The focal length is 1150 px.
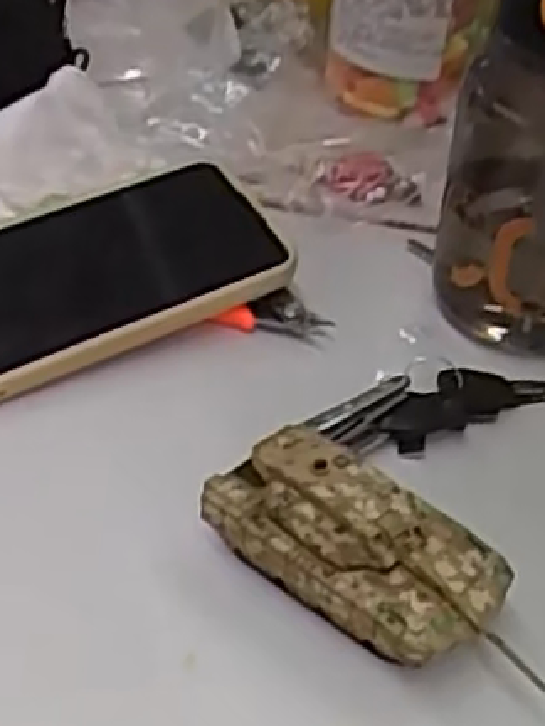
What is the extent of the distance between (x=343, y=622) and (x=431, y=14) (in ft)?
1.148

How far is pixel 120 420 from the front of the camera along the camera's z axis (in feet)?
1.408

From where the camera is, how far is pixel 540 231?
489 millimetres

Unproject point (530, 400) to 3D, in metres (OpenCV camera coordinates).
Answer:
(0.102, 0.015, 0.449)

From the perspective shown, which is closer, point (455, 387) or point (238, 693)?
point (238, 693)

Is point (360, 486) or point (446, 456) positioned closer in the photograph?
point (360, 486)

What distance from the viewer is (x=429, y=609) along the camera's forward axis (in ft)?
1.112

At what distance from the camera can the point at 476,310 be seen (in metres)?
0.496

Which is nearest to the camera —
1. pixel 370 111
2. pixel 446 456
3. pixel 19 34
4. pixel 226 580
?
pixel 226 580

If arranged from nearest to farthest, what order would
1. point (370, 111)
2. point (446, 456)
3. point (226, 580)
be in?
point (226, 580), point (446, 456), point (370, 111)

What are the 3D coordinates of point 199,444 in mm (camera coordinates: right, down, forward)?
(-27, 31, 432)

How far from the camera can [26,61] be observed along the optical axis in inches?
20.15

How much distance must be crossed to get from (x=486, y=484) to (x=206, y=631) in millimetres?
120

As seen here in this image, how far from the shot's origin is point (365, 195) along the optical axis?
545mm

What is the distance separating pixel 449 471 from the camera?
417 millimetres

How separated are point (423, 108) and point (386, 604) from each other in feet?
1.142

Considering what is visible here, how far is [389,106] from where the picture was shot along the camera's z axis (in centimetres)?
61.6

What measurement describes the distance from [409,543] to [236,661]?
0.212 feet

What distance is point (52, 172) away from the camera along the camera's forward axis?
19.80 inches

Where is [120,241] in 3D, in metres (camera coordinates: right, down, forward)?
(-0.063, -0.050, 0.491)

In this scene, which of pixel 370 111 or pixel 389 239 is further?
pixel 370 111

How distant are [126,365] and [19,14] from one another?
0.631ft

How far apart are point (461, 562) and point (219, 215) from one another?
0.208m
